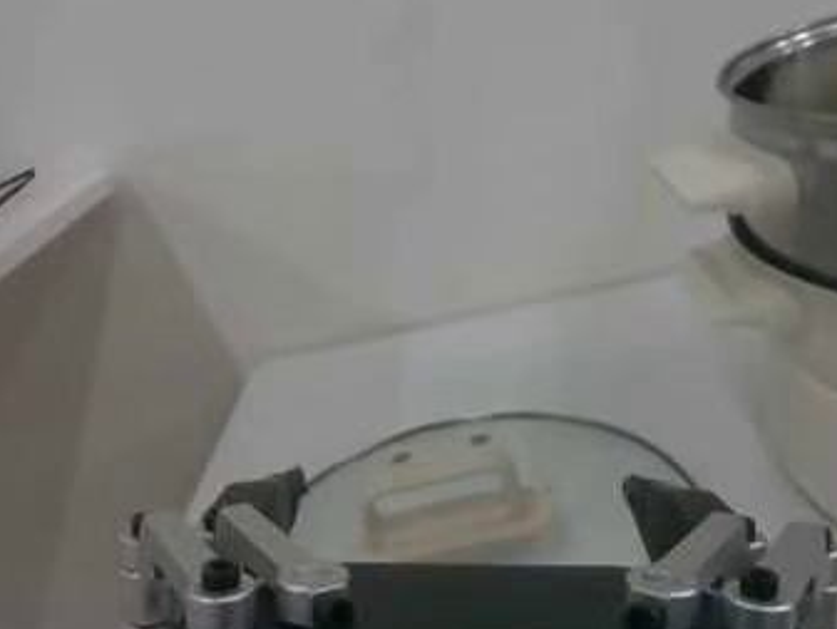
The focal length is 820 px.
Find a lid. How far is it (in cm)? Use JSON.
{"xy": [485, 488], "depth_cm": 43.3}
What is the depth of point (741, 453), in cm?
47.8
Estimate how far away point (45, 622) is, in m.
0.891
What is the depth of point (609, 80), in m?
0.656
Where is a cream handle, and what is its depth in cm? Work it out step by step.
Pixel: (743, 302)
Endpoints: (712, 322), (760, 272)
Apparent span = √((760 - 712)² + (322 - 272)²) = 69 px
True span ≈ 3.2 cm
Depth = focal length × true span / apparent span = 820 × 3.2 / 69 = 38.0 cm
